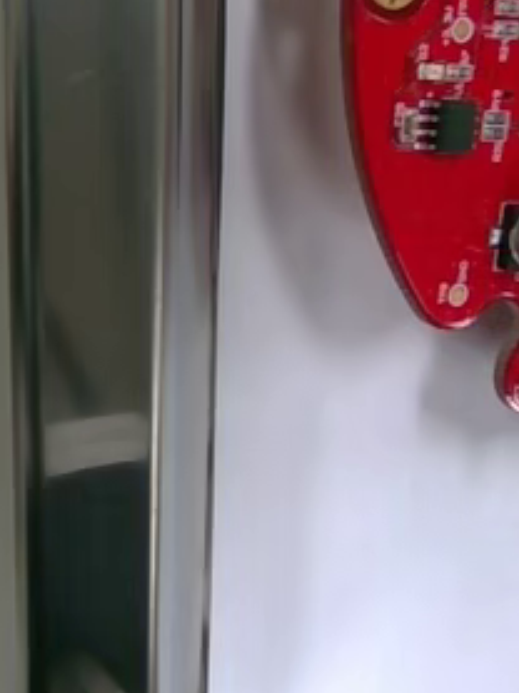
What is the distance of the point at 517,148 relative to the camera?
0.128 meters

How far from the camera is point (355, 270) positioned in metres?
0.141

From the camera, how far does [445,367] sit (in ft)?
0.492

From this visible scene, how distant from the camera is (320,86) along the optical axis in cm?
13.3
